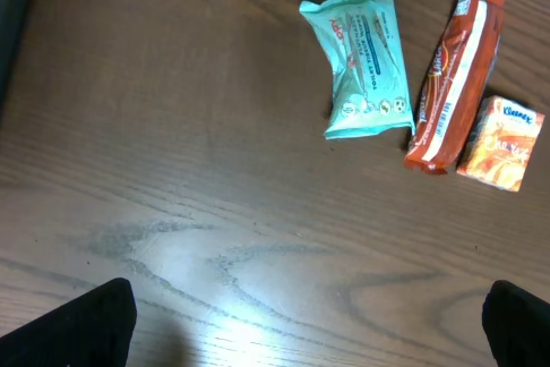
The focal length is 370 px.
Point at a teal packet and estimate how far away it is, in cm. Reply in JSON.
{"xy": [360, 62], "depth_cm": 28.6}
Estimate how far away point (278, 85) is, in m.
0.319
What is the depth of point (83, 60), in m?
0.293
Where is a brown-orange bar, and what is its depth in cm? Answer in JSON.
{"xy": [454, 79], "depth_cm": 31.1}
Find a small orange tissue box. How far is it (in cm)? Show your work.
Position in the image: (504, 142)
Edges: (486, 182), (515, 102)
Apparent size = √((515 − 486)² + (182 − 102)²) = 85 px
True size ≈ 7.5 cm
Depth = focal length × true size ÷ apparent size = 370 × 7.5 ÷ 85 = 32.6 cm
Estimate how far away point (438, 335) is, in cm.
36.6
